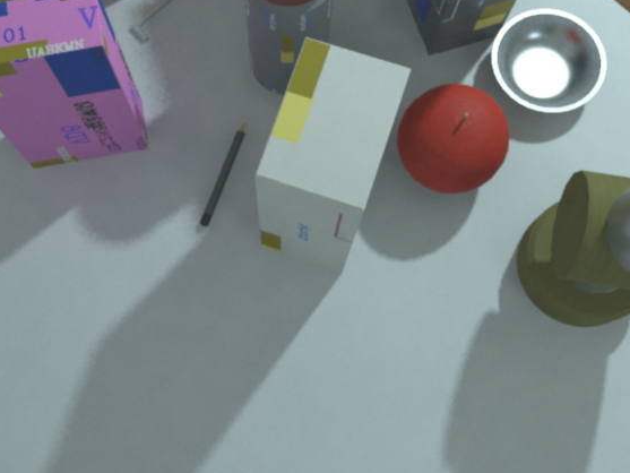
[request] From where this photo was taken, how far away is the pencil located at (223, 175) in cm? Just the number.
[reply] 63.4
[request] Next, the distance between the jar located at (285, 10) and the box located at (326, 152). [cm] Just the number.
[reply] 11.9
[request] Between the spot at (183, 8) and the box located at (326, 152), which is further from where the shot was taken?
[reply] spot at (183, 8)
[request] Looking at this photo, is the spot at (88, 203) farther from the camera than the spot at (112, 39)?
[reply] Yes.
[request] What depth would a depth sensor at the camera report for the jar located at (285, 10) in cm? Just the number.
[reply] 53.1
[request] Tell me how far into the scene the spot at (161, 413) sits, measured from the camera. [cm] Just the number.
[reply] 59.5
